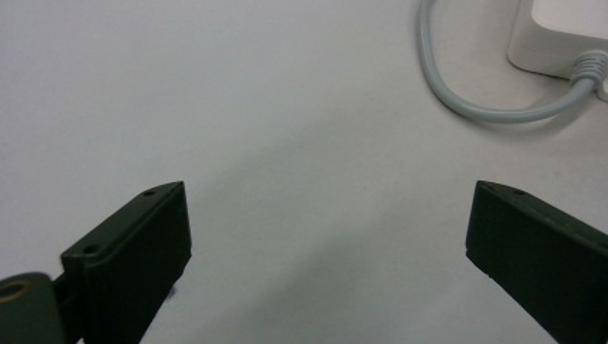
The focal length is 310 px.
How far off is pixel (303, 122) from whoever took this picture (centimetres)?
18.3 centimeters.
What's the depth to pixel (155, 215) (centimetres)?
7.3 centimeters.
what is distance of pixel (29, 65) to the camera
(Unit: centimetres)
23.6 centimeters.
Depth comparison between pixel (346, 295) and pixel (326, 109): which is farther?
Pixel (326, 109).
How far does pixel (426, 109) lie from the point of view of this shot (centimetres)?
17.9 centimeters.
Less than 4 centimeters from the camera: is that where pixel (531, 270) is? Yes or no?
No.
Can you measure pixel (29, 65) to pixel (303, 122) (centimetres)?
22.2 centimeters.
